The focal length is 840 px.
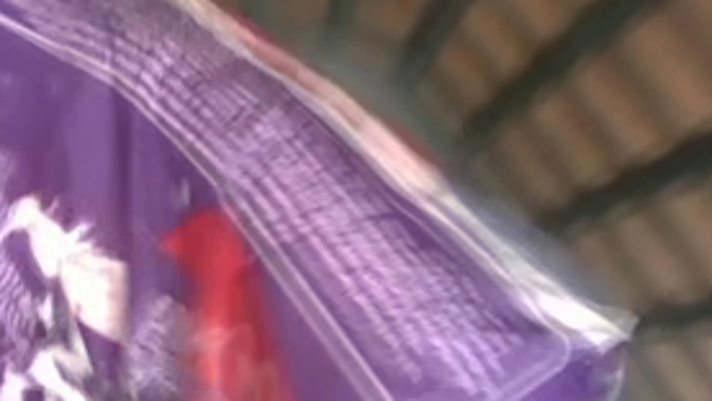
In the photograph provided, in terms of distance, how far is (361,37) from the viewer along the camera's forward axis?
309mm

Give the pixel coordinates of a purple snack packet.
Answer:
(165, 263)

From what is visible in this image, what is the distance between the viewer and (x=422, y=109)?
0.317 m

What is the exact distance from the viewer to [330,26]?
0.305 metres

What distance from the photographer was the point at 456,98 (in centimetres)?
30.7
